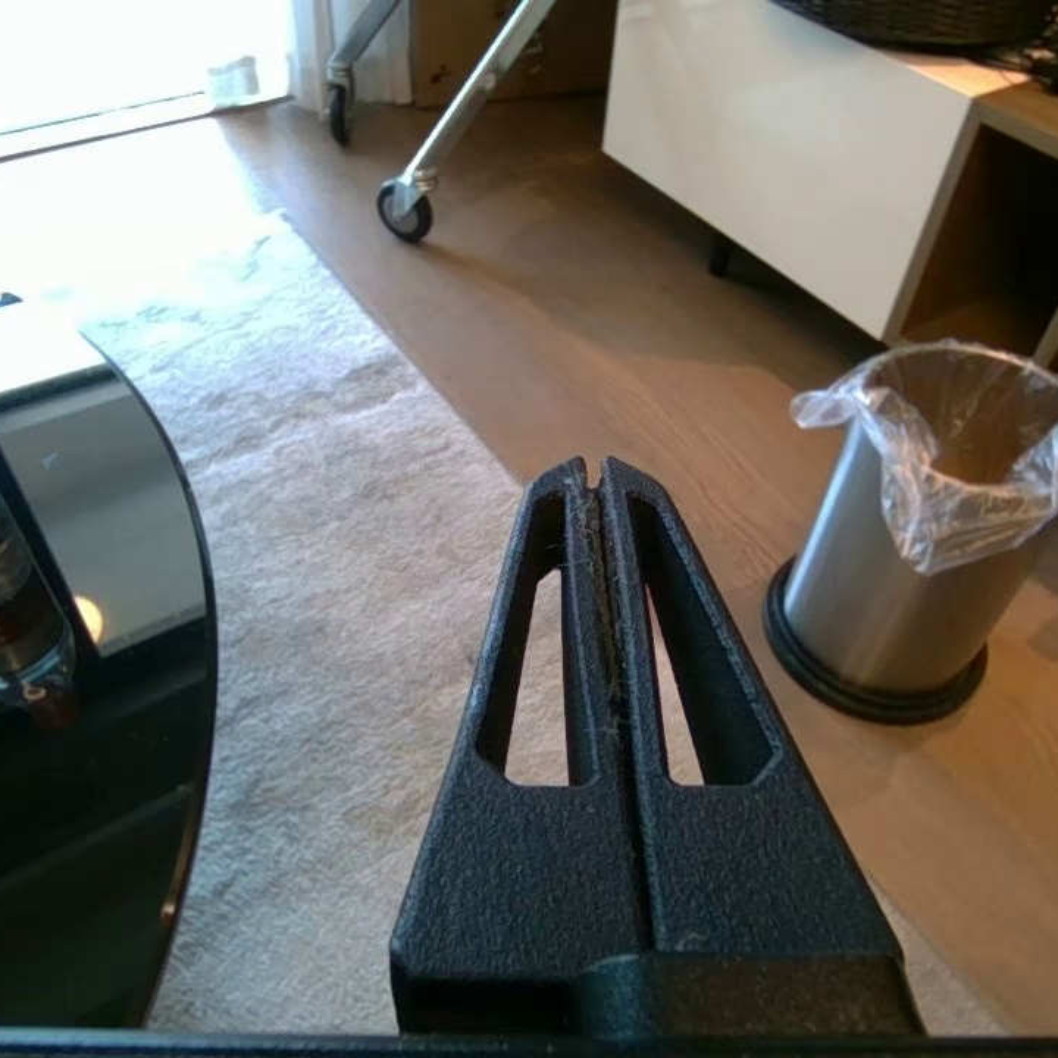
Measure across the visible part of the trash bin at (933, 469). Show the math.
Actual size: about 36.3 cm
Edges: (796, 677), (1010, 354)
Size in pixels = sqrt((1010 - 796)^2 + (677 - 354)^2) = 387 px
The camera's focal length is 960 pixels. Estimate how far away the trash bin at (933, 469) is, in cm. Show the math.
Depth = focal length * actual size / size in pixels = 960 * 36.3 / 387 = 90.0 cm
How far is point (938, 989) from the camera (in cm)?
77.0
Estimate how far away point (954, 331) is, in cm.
116.7
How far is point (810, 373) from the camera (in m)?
1.336
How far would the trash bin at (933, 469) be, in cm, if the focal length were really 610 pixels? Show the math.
Depth = focal length * actual size / size in pixels = 610 * 36.3 / 387 = 57.2 cm
